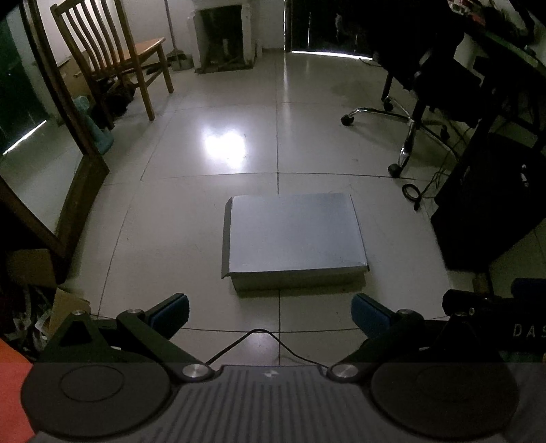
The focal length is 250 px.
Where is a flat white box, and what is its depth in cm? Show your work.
Position in the image: (293, 235)
Endpoints: (222, 247), (361, 233)
Span in the image = √((361 − 222)² + (247 − 233)²) = 140 px
Physical span ≈ 37.5 cm
Depth = focal length × physical span ÷ span in the image = 250 × 37.5 ÷ 140 = 67.0 cm
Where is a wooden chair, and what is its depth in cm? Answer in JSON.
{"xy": [113, 65], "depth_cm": 86.6}
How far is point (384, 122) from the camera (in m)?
1.150
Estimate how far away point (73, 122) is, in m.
0.665
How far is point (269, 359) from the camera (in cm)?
60.0
